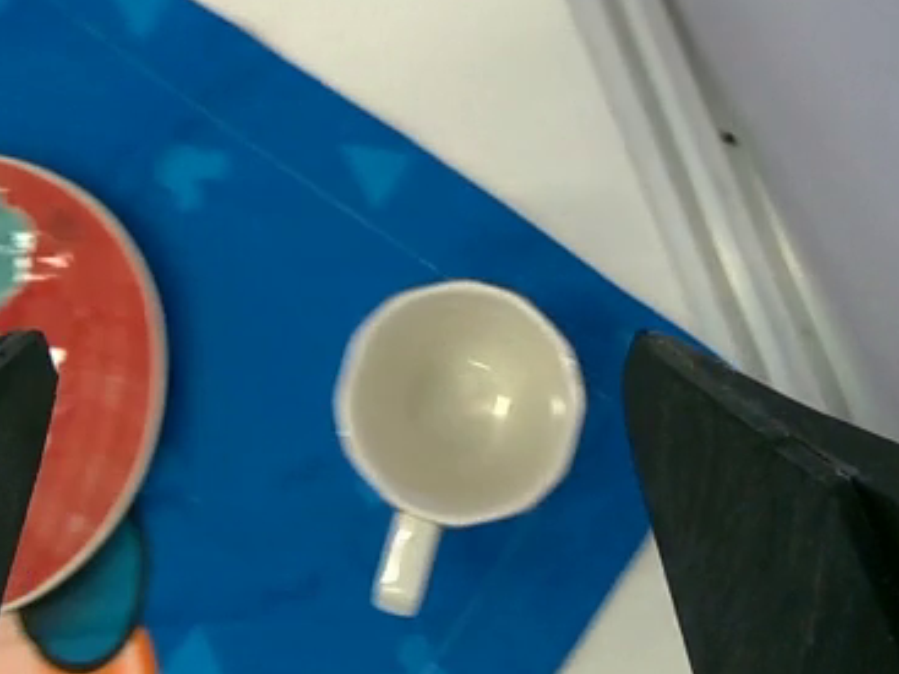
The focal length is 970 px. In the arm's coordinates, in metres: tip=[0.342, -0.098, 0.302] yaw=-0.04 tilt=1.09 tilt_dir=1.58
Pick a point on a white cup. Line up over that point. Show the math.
White cup: at (456, 388)
Going straight down, the gripper lands at: (391, 403)
Error right in the image ≈ 0.024 m
Error up in the image ≈ 0.007 m
Image right, in the arm's axes = (cos(yaw), sin(yaw)) = (cos(-0.04), sin(-0.04)) = (0.999, -0.040)
Image up, in the arm's axes = (-sin(yaw), cos(yaw)) = (0.040, 0.999)
Move = error right × image right + error up × image up = 0.024 × (0.999, -0.040) + 0.007 × (0.040, 0.999) = (0.024, 0.006) m
Goal = tip + move = (0.342, -0.098) + (0.024, 0.006) = (0.366, -0.092) m
Length of the move = √(0.024² + 0.006²) = 0.025 m
Lined up before moving (within 0.02 m)? 0.025 ≥ 0.02, so no
